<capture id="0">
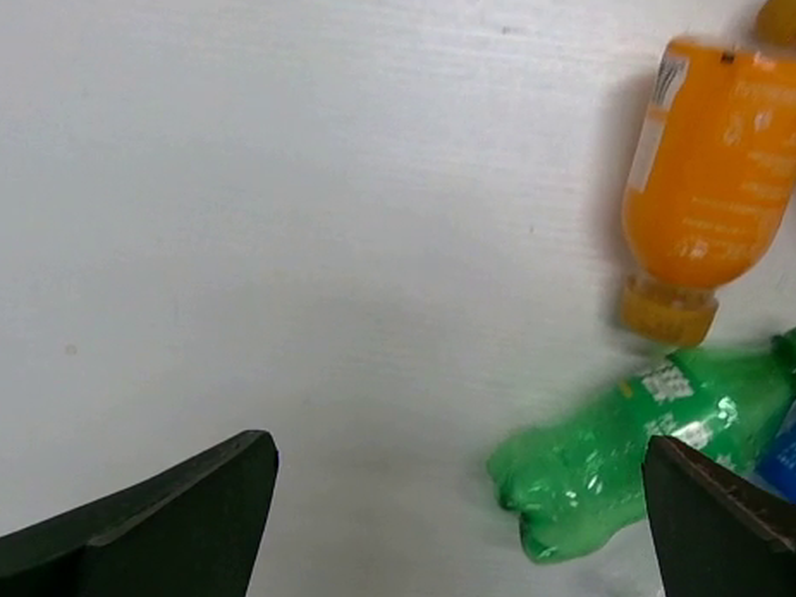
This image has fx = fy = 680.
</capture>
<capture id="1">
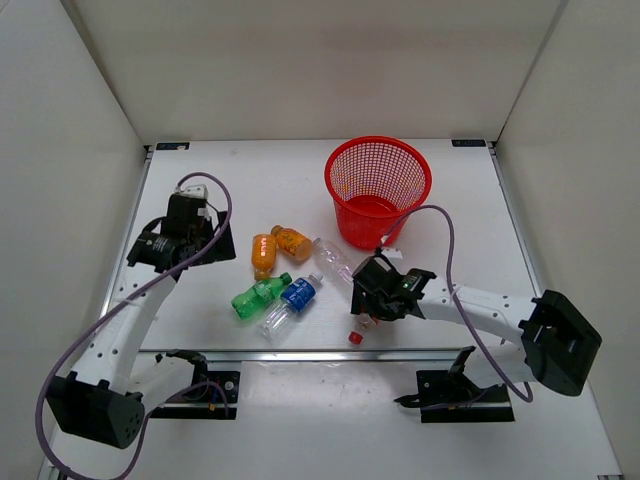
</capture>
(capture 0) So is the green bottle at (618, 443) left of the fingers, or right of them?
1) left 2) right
2)
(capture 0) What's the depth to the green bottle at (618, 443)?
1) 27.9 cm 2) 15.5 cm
1)
